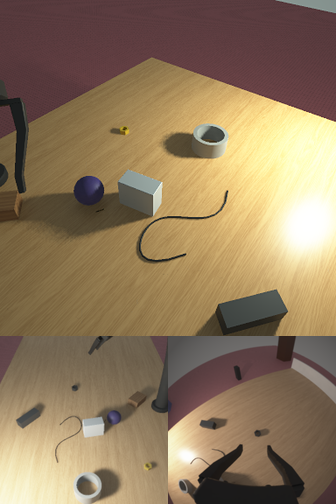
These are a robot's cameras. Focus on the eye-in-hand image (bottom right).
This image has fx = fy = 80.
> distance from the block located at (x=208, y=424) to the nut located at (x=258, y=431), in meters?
around 0.309 m
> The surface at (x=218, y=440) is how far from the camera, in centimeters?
around 44.8 cm
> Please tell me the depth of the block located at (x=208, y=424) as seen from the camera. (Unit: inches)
around 18.2 in
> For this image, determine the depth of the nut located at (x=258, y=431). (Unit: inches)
around 17.3 in
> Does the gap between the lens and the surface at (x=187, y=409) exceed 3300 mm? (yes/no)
no
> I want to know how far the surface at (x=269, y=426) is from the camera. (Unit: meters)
around 0.462 m
